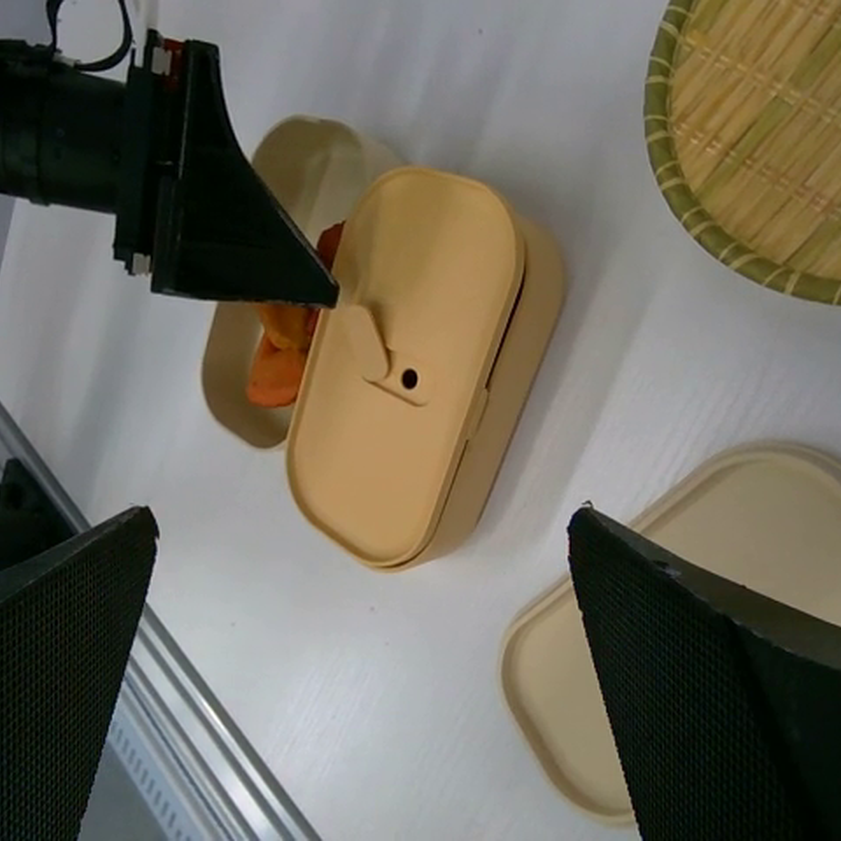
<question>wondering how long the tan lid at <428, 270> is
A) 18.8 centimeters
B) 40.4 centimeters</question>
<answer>A</answer>
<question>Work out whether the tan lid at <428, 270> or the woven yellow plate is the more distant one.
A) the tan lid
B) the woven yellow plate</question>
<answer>A</answer>
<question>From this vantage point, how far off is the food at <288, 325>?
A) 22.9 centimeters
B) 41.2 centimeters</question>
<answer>B</answer>
